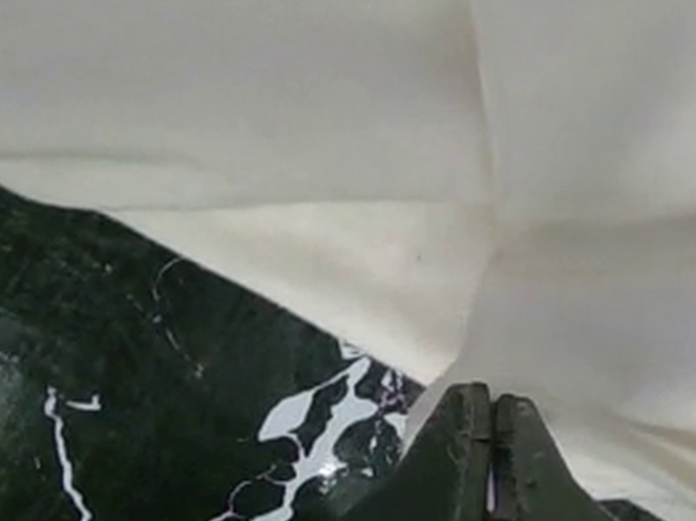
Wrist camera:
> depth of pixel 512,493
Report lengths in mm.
roughly 101 mm
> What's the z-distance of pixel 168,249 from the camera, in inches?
roughly 7.7 in
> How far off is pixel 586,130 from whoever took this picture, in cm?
roughly 15.9 cm
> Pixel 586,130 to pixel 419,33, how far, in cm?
roughly 3.0 cm
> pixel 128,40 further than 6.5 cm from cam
yes
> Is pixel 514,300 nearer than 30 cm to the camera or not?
yes
